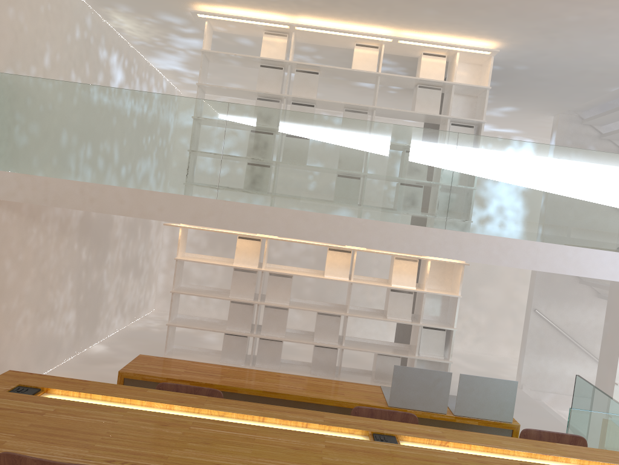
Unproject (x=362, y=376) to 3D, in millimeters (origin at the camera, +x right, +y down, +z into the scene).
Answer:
(547, 1490, 5539)

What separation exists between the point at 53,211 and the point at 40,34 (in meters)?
1.68

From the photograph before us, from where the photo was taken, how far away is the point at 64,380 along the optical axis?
2.25 m

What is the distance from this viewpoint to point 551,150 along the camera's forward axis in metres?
4.20

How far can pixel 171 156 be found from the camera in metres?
4.23

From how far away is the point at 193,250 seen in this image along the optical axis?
31.2 feet

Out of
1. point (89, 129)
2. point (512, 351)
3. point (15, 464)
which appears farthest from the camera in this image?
point (512, 351)

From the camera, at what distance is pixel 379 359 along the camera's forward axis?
5.44 meters

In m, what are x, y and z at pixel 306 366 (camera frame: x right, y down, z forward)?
(-0.03, 1.41, 5.65)

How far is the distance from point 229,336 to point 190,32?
3393 mm

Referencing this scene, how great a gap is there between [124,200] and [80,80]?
223 cm

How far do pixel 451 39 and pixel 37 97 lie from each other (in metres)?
3.73

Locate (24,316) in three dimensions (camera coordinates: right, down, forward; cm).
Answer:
(-272, 80, 511)

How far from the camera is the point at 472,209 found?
4216mm

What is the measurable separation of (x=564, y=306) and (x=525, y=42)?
13.4 ft

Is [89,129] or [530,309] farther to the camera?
[530,309]

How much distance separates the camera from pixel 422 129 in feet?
13.8

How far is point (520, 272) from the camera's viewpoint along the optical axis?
9466 millimetres

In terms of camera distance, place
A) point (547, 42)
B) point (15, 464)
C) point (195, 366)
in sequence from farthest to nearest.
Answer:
point (547, 42)
point (195, 366)
point (15, 464)

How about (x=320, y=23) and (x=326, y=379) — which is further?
(x=320, y=23)

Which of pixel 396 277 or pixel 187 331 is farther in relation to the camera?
pixel 187 331

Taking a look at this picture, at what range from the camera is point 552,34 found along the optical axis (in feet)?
15.6

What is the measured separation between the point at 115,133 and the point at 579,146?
20.4ft
